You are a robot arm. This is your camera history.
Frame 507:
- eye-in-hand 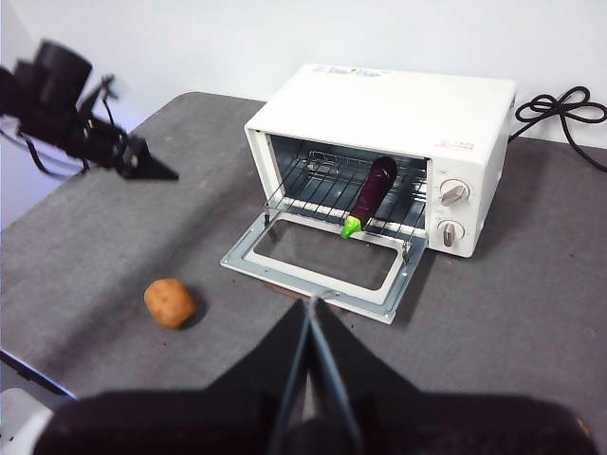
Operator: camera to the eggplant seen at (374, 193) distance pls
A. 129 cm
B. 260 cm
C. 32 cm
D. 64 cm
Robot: D. 64 cm
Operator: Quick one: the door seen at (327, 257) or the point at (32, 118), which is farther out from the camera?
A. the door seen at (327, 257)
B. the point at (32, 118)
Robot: A. the door seen at (327, 257)
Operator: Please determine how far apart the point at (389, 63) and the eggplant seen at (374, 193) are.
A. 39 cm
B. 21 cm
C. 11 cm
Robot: A. 39 cm
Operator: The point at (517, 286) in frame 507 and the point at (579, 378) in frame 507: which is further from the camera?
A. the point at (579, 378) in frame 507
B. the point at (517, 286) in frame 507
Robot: B. the point at (517, 286) in frame 507
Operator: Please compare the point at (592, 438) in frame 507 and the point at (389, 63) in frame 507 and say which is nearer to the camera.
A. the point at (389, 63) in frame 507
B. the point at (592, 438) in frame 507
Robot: B. the point at (592, 438) in frame 507
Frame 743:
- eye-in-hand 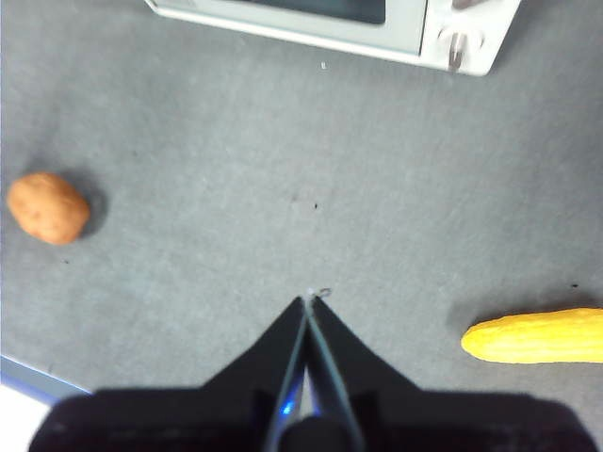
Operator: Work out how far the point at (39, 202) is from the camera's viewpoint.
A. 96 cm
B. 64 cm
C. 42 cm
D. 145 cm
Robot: C. 42 cm
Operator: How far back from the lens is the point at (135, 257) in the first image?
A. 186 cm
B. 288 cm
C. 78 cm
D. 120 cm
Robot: C. 78 cm
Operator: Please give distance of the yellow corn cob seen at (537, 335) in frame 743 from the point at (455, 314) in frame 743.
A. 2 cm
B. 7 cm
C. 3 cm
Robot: B. 7 cm
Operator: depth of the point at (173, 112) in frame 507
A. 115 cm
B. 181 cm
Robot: A. 115 cm
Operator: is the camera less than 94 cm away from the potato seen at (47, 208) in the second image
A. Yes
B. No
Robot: A. Yes
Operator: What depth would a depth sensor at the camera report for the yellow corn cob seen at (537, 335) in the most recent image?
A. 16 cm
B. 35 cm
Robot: B. 35 cm
